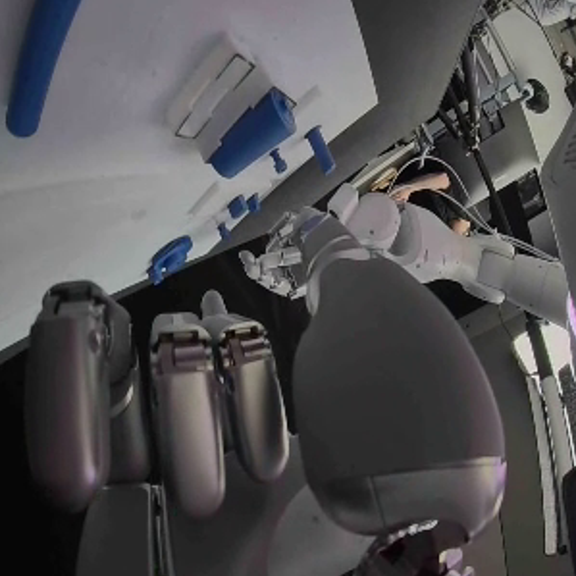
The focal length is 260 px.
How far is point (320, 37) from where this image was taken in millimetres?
145

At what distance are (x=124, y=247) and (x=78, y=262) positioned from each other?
0.06 meters

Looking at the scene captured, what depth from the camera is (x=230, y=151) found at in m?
0.16

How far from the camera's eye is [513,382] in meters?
1.53

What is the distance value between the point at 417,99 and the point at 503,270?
306mm

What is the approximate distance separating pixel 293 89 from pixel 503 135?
1523mm

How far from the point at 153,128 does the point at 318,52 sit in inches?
4.85

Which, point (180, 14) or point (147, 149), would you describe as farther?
point (147, 149)

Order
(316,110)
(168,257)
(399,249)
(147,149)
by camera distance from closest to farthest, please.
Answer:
(147,149)
(316,110)
(168,257)
(399,249)

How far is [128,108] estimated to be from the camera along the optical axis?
0.358 ft

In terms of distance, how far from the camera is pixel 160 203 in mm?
218

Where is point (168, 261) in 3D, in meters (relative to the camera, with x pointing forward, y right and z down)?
(0.334, -0.164, -0.030)

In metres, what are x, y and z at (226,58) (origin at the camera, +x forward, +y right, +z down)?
(0.111, -0.032, -0.094)

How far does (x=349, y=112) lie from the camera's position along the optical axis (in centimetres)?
29.3

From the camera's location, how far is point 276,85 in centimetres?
14.2

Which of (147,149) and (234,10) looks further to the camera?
(147,149)

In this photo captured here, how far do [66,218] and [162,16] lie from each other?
0.401ft

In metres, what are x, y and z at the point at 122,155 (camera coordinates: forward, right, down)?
(0.134, -0.103, -0.066)

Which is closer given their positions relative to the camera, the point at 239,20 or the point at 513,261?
the point at 239,20

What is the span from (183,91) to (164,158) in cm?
5.5

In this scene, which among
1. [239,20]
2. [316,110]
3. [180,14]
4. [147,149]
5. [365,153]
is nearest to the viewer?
[180,14]

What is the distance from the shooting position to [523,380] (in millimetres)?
1464

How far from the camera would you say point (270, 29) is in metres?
0.12
